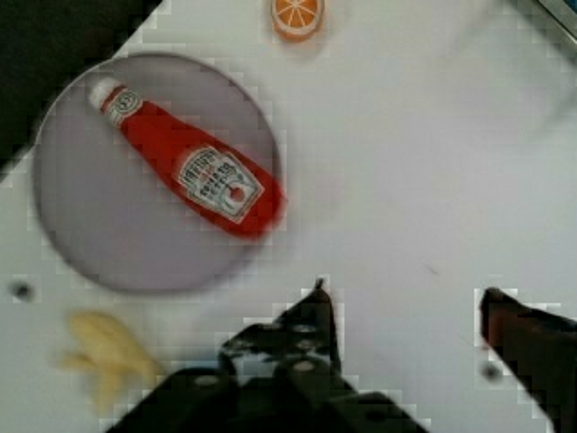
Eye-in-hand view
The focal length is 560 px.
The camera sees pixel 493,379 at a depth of 0.541 m.
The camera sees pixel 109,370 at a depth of 0.549 m.
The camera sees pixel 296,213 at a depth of 0.546 m.
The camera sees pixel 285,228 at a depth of 0.546 m.
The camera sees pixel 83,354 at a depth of 0.553 m.
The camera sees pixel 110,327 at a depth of 0.550 m.
